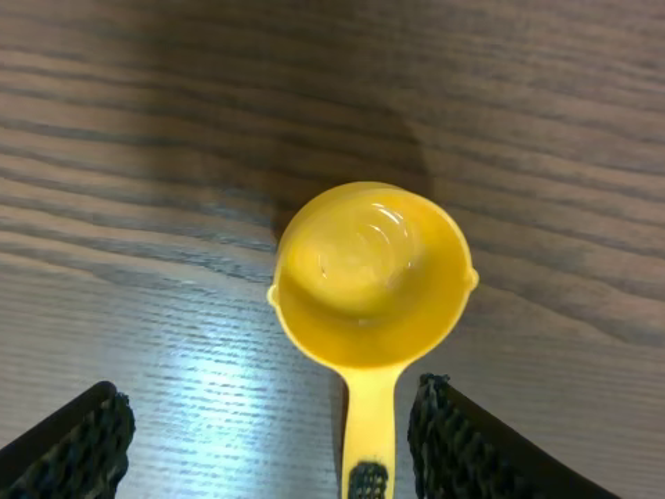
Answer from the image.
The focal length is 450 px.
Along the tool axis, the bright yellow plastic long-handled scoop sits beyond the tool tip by 7.9 centimetres.
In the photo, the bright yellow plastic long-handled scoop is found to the right of the gripper.
